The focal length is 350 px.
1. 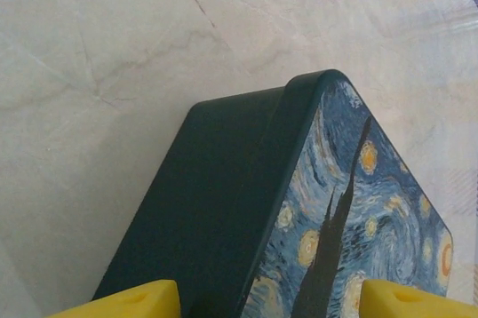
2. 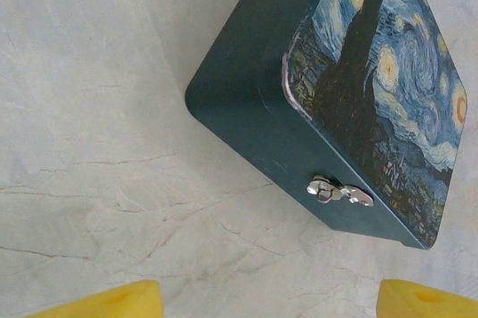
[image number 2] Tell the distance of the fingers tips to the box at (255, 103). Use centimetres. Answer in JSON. {"answer_cm": 7.9}
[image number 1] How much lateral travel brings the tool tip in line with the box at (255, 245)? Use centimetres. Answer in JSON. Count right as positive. {"right_cm": -0.4}
